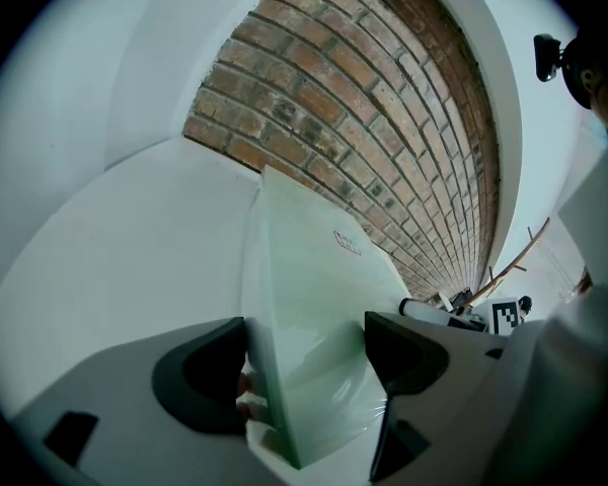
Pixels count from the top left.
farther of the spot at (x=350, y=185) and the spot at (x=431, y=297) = The spot at (x=431, y=297).
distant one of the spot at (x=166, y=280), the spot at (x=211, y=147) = The spot at (x=211, y=147).
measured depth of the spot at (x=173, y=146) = 20.2 cm.
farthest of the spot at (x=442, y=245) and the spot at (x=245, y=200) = The spot at (x=442, y=245).
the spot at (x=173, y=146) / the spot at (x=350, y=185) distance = 40.9 cm.
